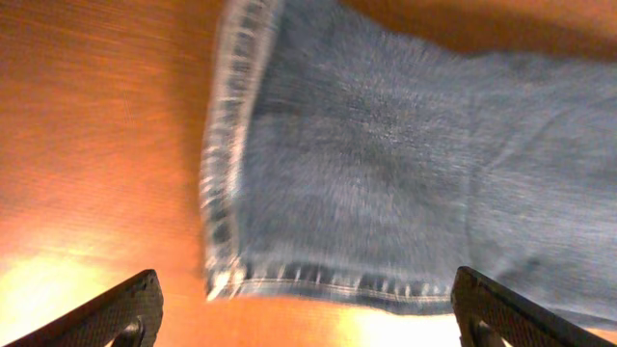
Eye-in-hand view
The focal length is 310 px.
I want to know how far the hem at pixel (224, 164) is from the camera.
Answer: Approximately 16.8 cm
Distance from camera to the surface at (295, 231): does it exceed 23 cm?
Answer: No
Could you figure out which of the surface at (548, 160) and the surface at (80, 206) is farther away?
Answer: The surface at (548, 160)
Does the gap between the lens and the surface at (371, 247) exceed 40 cm?
Answer: No
